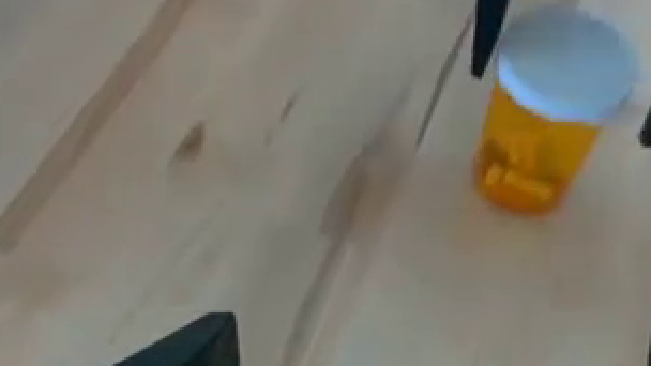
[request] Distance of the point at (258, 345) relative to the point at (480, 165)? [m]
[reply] 0.104
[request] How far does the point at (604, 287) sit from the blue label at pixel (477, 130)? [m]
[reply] Can't see any blue label
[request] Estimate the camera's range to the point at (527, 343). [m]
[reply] 0.230
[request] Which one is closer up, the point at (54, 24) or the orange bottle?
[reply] orange bottle
